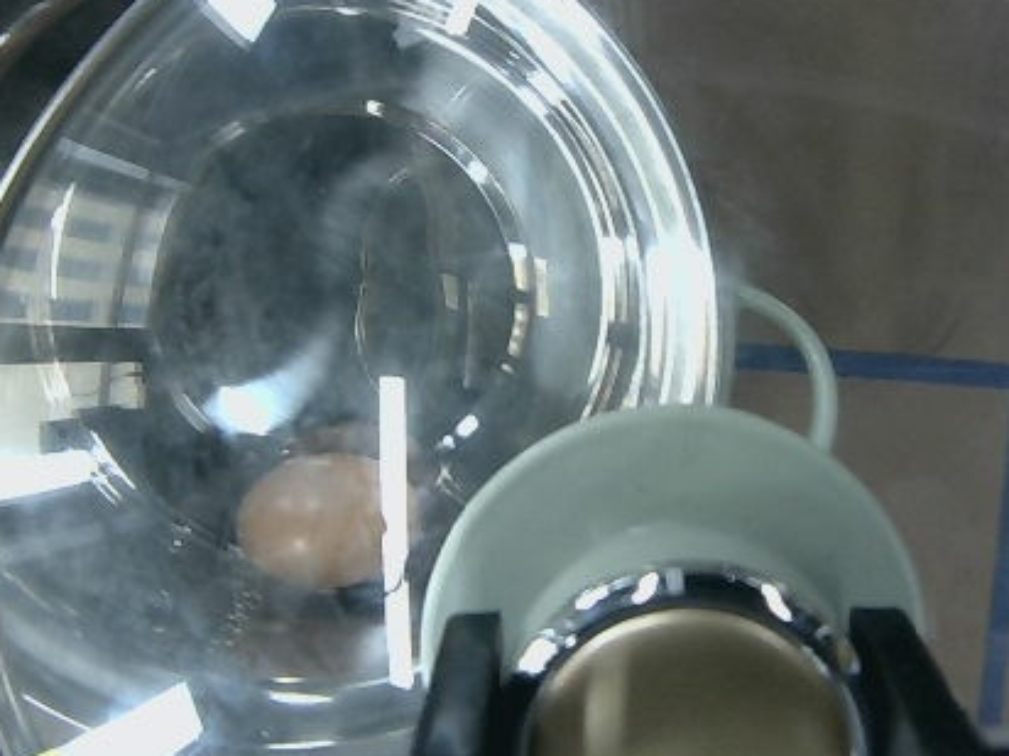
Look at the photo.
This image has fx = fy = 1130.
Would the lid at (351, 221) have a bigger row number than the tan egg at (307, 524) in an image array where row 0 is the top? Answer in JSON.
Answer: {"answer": "no"}
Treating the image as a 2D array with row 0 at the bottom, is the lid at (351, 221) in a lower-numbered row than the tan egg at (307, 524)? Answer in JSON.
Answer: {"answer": "no"}
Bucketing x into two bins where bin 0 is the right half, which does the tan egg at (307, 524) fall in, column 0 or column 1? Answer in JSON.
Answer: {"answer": "column 1"}
